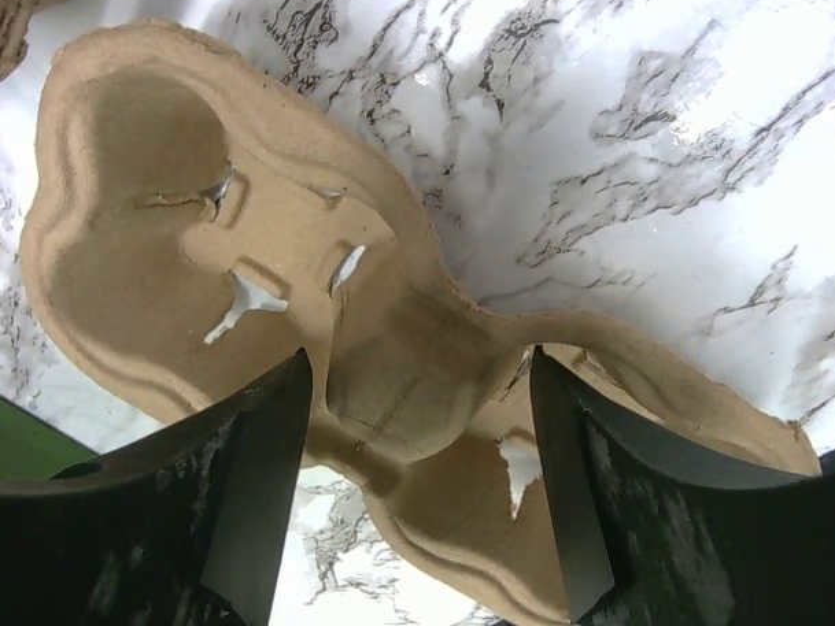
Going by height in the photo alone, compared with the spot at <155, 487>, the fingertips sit higher.
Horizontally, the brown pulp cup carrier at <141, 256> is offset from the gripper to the left.
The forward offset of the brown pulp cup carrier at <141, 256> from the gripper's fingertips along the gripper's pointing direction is 3 centimeters.
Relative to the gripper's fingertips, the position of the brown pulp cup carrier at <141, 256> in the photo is higher.
